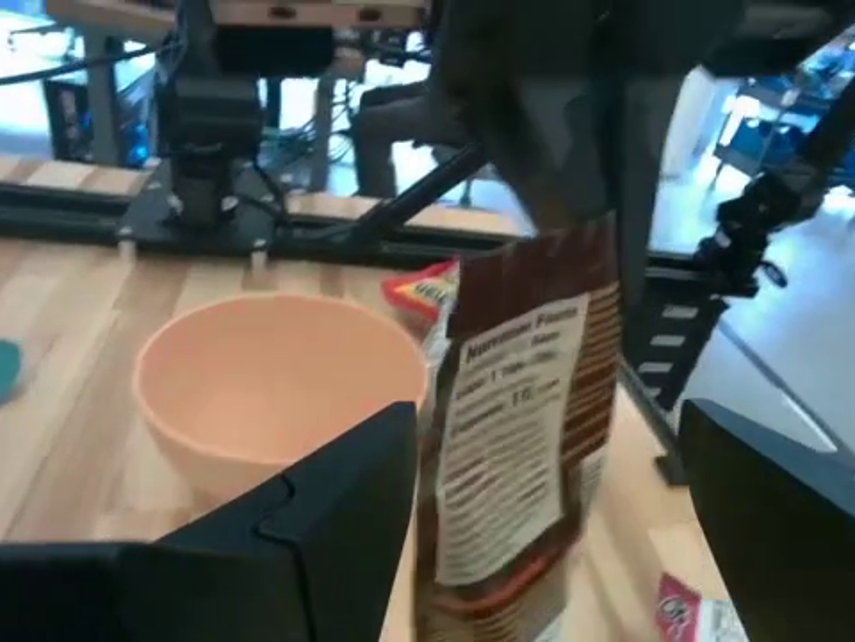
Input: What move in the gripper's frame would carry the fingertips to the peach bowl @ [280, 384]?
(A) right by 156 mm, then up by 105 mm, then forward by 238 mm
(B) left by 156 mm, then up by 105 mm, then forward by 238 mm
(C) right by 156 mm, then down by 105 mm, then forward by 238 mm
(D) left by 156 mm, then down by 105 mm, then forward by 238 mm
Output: D
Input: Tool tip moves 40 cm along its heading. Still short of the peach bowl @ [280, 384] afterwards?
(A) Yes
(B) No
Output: B
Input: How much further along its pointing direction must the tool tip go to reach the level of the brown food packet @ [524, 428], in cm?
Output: 0.9 cm
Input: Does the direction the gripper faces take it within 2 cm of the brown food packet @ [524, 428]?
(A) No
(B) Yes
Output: B
